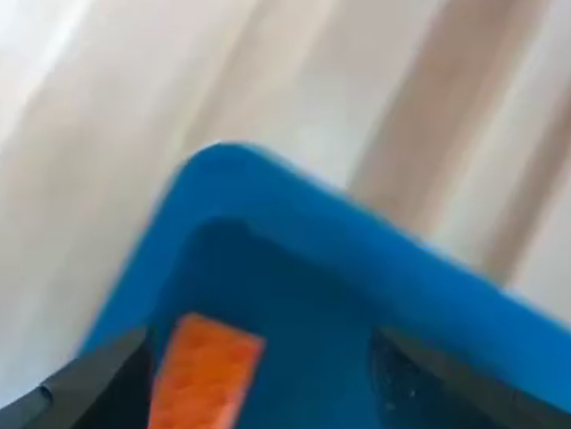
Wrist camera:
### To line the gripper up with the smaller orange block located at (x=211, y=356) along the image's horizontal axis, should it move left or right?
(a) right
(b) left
(b) left

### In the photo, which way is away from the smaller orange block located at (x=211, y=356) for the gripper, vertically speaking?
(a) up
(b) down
(a) up

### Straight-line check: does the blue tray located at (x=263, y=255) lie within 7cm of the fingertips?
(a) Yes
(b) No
(b) No

